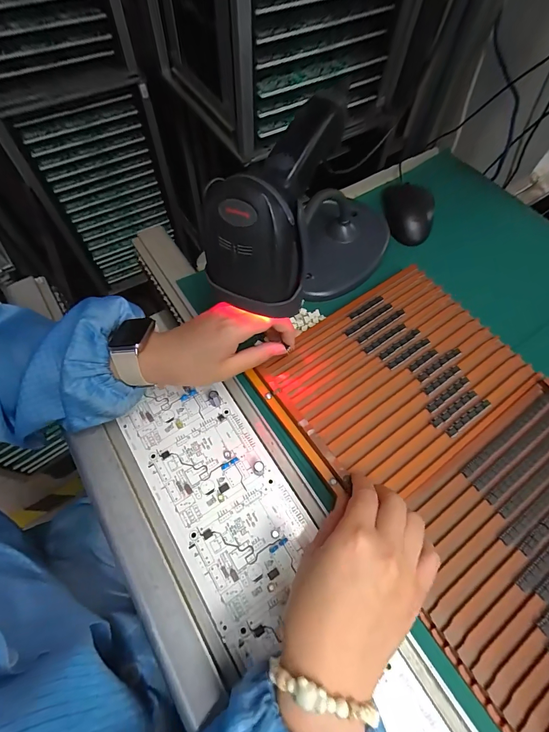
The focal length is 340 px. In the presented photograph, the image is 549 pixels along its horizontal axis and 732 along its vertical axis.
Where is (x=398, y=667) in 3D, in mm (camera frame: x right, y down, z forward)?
(98, 239, 271)

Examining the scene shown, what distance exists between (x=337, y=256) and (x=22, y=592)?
44.2cm

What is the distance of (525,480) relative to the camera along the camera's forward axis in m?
0.303

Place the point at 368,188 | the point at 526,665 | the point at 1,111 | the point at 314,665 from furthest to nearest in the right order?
the point at 1,111 > the point at 368,188 > the point at 526,665 > the point at 314,665

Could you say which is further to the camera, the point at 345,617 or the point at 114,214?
the point at 114,214

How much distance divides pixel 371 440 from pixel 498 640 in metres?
0.169

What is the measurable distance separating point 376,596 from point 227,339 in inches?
8.00

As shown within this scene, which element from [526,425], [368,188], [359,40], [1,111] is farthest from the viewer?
[1,111]

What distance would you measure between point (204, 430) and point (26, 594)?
0.179 m

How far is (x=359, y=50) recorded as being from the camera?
641mm

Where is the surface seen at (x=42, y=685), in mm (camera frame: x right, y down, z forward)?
(-122, 168, 180)

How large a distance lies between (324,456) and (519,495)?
172 millimetres

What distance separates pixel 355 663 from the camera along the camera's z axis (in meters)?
0.194

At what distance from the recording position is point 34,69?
0.737m

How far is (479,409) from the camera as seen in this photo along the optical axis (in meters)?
0.335

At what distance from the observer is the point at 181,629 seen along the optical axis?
27.3 centimetres

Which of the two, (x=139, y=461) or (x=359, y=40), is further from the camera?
(x=359, y=40)

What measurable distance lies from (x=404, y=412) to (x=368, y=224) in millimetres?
271

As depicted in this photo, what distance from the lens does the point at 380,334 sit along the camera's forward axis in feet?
1.216

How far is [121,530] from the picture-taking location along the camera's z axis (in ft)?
0.996

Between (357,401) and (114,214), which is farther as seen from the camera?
(114,214)

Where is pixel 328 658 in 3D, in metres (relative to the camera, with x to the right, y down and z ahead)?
(0.030, 0.162, 0.190)

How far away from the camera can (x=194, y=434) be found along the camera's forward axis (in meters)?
0.353
